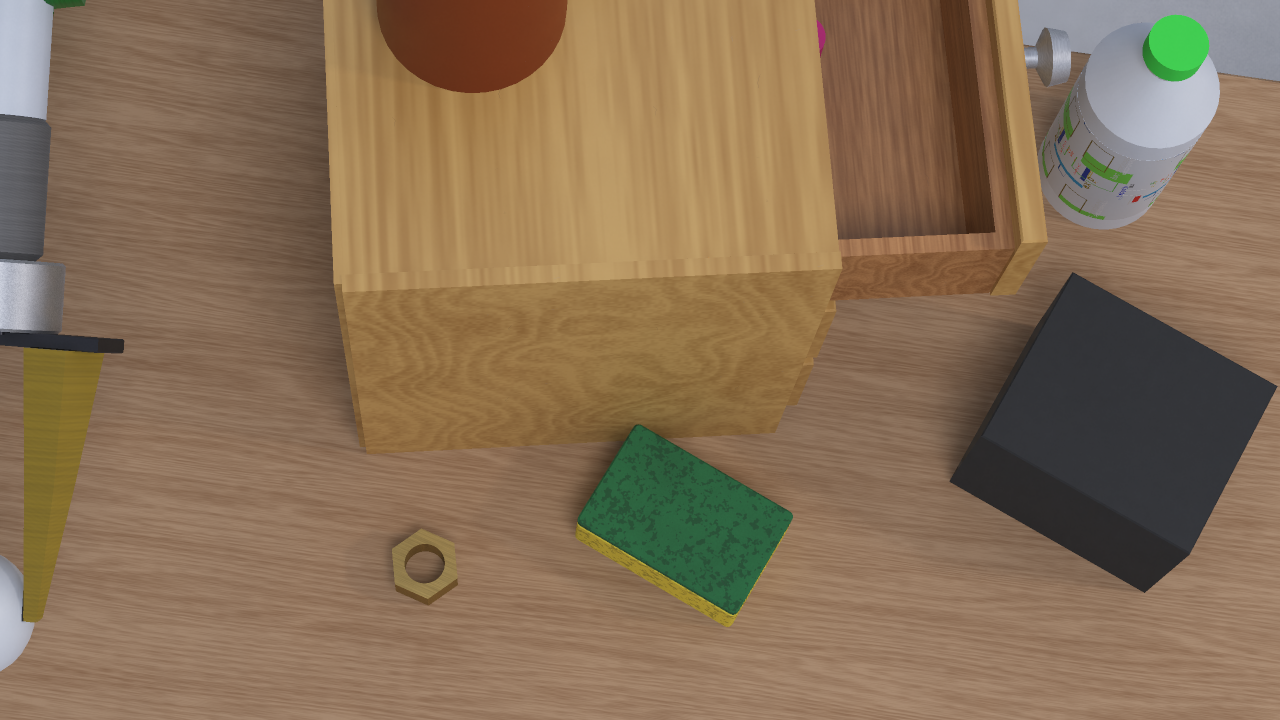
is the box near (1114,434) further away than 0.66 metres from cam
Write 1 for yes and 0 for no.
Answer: 1
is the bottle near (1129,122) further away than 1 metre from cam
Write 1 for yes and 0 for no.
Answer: 1
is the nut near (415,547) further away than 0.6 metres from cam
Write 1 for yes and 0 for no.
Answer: 1
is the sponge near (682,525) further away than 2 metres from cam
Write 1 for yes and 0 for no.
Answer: 0
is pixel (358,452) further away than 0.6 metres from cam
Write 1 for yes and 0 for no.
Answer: 1
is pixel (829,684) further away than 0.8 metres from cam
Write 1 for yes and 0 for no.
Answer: 1
